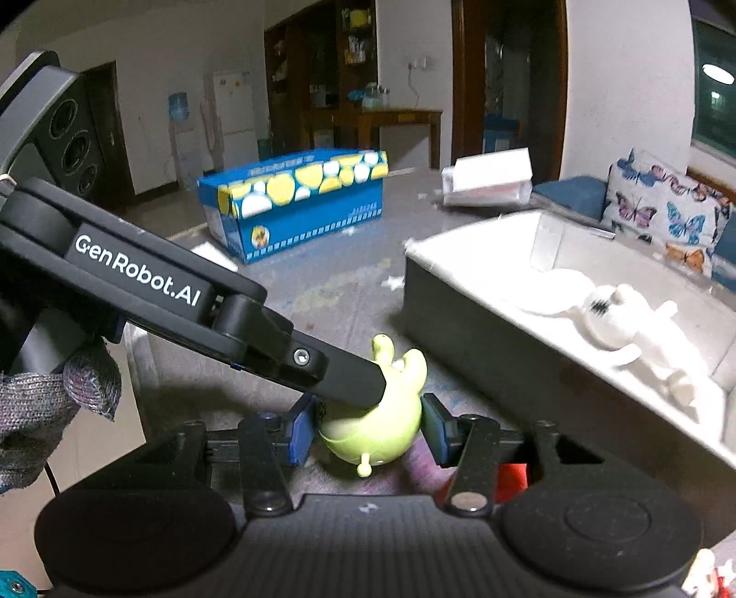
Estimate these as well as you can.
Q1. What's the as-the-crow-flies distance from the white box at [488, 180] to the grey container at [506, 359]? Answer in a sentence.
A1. The straight-line distance between the white box at [488, 180] and the grey container at [506, 359] is 364 mm.

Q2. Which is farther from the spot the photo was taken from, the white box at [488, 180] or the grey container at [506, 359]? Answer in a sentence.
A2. Of the two, the white box at [488, 180] and the grey container at [506, 359], the farther is the white box.

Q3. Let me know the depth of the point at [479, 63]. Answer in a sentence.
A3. In camera coordinates, the point at [479, 63] has a depth of 1999 mm.

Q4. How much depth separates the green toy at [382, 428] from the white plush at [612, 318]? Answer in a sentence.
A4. The white plush at [612, 318] is farther from the camera than the green toy at [382, 428] by 100 mm.

